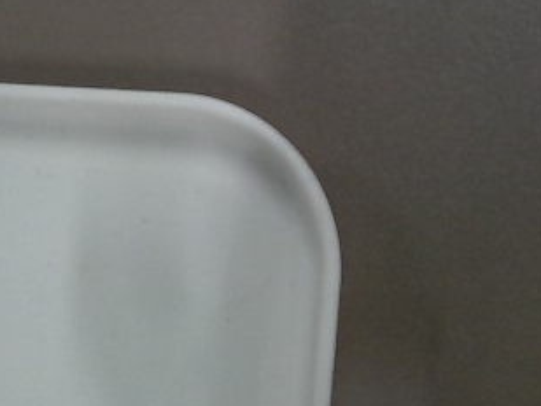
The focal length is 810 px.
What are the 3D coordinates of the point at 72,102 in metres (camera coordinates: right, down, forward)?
(-0.043, -0.022, 0.175)

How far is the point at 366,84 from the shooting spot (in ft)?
0.559

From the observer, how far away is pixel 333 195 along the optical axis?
0.172 metres

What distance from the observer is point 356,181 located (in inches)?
6.73

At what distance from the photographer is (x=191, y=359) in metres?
0.177

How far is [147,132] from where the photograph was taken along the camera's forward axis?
178 millimetres

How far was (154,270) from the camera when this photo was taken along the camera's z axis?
0.179m

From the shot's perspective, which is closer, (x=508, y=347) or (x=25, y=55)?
(x=508, y=347)

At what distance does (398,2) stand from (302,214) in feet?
0.161

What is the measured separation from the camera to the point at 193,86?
0.585 ft

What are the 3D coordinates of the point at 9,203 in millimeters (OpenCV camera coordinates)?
(-60, 0, 186)

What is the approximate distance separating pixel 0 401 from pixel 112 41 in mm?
86

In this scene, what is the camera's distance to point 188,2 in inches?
7.02

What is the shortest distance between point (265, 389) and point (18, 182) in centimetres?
7.3

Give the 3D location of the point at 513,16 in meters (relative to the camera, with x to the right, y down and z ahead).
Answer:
(0.050, -0.038, 0.165)

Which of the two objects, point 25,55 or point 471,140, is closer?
point 471,140

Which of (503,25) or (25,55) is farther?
(25,55)

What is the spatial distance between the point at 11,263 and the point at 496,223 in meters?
0.107

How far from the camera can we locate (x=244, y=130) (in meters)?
0.169

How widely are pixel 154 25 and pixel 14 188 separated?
0.163 feet
